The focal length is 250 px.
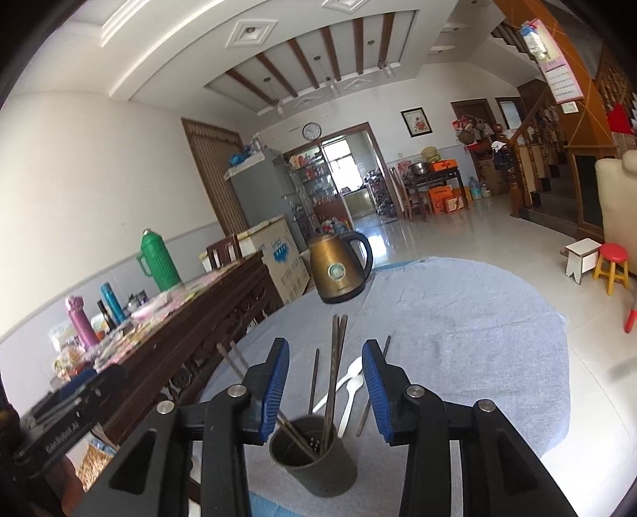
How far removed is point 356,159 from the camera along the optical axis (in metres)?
4.44

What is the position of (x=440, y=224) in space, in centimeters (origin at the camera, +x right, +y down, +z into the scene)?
(171.6, -82.7, 322.3)

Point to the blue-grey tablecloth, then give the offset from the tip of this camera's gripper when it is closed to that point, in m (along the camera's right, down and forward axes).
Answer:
[458, 338], offset (0.257, 0.074, 0.276)

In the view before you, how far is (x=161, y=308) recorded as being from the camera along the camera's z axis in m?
0.74

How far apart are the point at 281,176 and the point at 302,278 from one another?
4.691 ft

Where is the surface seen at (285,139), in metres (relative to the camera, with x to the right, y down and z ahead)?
(-0.742, -2.788, 4.228)

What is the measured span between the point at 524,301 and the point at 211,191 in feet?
9.68

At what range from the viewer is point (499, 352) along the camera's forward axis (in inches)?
12.76

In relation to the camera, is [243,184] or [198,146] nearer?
[198,146]

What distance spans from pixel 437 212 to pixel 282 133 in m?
3.31

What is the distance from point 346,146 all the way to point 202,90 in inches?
121.26

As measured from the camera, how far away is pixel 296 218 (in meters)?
3.08

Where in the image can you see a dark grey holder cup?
(315, 457)

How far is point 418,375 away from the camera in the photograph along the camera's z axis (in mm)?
374

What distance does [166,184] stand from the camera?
1.82m

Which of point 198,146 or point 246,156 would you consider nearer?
point 198,146

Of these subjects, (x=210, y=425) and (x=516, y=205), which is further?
(x=516, y=205)

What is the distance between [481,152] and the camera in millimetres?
3603

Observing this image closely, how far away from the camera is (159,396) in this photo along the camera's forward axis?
440 mm
